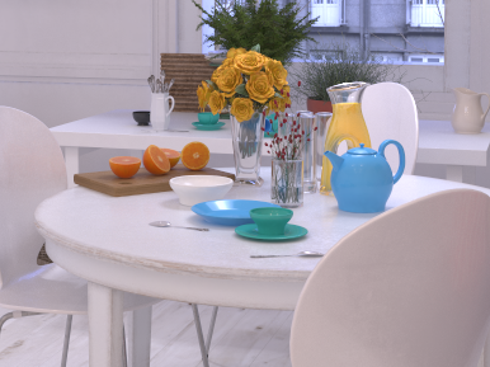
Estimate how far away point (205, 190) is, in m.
2.56
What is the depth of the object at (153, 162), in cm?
286.6
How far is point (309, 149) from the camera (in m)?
2.71
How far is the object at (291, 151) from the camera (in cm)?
254.7
